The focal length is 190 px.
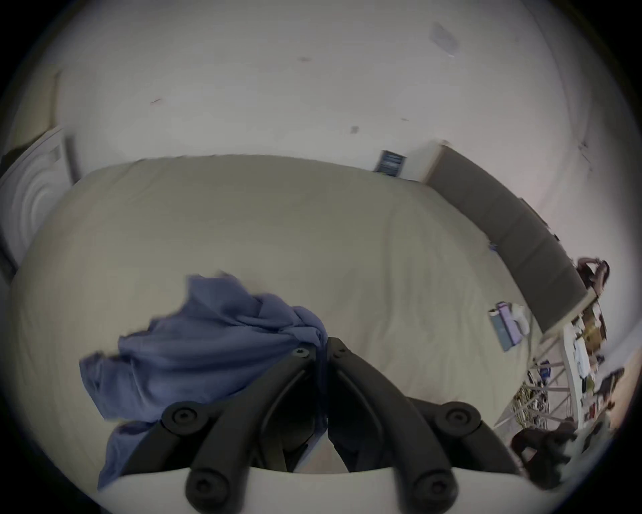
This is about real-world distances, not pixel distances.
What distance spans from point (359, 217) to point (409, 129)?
0.904m

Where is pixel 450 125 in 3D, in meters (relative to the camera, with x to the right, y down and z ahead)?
(0.924, -0.946, 0.932)

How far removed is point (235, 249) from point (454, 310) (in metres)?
0.514

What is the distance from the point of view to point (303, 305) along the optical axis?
298mm

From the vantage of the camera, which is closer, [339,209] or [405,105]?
[339,209]

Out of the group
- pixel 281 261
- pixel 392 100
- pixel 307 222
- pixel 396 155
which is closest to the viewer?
pixel 281 261

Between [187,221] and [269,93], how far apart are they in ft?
2.318

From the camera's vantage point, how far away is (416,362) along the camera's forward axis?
275 millimetres

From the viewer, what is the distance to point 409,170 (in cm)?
110.8

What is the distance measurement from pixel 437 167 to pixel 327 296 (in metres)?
1.095

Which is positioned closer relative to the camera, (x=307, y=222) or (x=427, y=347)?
(x=427, y=347)

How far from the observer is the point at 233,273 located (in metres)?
0.300

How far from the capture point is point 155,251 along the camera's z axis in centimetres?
27.3

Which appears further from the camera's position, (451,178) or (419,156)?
(419,156)

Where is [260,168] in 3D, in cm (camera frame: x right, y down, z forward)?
(-22.0, -32.2, 61.8)

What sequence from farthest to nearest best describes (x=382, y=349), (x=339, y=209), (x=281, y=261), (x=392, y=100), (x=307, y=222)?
(x=392, y=100), (x=339, y=209), (x=307, y=222), (x=281, y=261), (x=382, y=349)

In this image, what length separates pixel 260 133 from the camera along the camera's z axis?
2.448 ft

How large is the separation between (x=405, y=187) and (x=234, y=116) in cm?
89.1

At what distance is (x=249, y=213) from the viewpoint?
0.414 metres

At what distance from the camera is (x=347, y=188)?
0.658m

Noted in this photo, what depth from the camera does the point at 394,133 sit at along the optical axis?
93.9 centimetres

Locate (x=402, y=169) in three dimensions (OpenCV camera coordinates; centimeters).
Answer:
(52.5, -56.8, 107.3)

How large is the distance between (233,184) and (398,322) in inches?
21.71
